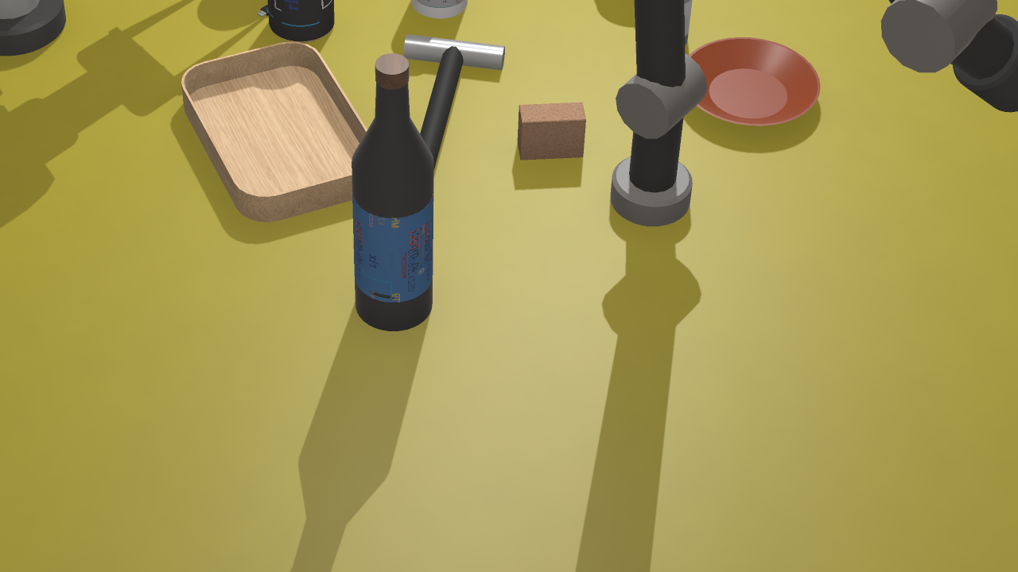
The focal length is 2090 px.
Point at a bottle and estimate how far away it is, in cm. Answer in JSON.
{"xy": [393, 209], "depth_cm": 192.2}
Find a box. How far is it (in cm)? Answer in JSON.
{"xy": [551, 131], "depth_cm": 219.7}
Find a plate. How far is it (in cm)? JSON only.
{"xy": [755, 81], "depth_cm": 232.3}
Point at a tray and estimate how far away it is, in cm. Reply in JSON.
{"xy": [275, 129], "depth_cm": 224.0}
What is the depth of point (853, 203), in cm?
219.0
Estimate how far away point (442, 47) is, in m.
2.32
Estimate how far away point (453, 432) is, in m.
1.94
